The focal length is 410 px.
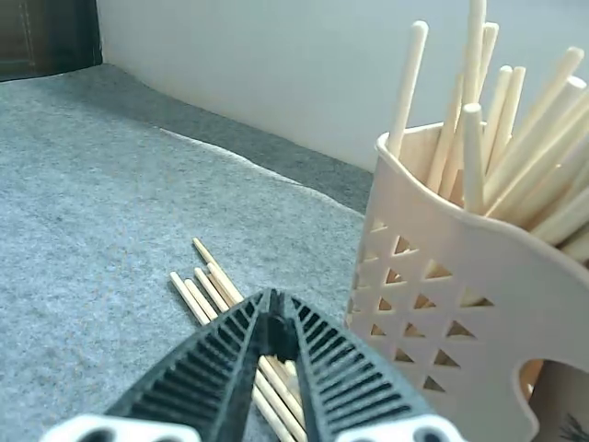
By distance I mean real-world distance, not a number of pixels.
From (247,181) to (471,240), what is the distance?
337 mm

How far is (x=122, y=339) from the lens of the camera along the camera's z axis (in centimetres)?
25.5

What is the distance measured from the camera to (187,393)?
0.085 metres

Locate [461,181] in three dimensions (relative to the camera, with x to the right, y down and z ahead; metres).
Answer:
(0.067, -0.017, 0.176)

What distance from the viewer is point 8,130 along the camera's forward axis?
46.1 cm

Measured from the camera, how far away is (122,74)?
67.4 cm

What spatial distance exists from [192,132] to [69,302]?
30.5 cm

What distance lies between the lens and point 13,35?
1.968ft

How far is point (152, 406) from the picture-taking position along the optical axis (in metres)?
0.081

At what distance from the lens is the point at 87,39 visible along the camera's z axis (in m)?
0.657

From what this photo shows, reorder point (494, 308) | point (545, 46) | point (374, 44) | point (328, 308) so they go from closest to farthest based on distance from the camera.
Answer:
point (494, 308), point (328, 308), point (545, 46), point (374, 44)

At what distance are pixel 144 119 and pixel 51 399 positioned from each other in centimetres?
40.0

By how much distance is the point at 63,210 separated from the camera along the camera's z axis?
35.4cm

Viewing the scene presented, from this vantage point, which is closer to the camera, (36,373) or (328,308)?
(36,373)

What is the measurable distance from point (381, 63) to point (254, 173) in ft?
0.594

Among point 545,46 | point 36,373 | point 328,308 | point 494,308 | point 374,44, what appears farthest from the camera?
point 374,44

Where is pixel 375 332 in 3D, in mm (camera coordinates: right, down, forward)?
(32, 50, 188)

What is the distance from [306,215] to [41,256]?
0.719 feet

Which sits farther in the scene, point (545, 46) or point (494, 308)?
point (545, 46)

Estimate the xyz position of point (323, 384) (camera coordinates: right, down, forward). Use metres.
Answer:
(0.004, 0.035, 0.090)

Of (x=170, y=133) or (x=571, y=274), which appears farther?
(x=170, y=133)

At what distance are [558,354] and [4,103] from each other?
62.9cm

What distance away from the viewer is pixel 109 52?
2.193ft
